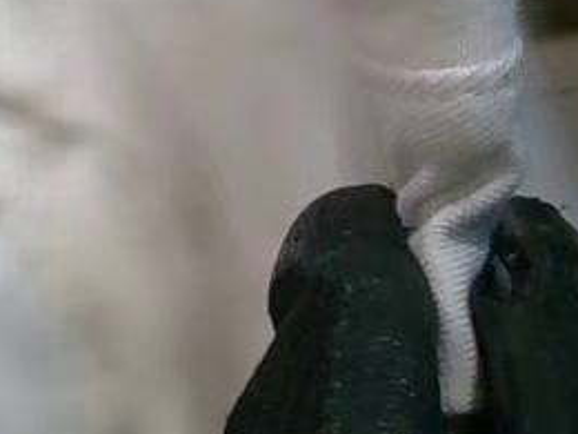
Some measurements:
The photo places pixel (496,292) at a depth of 7.1 cm.
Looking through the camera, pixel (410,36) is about 7.2 cm away.
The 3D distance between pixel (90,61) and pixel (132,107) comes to 2.1 cm.
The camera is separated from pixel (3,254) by 20.6 cm.
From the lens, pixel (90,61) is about 23.0 cm away.
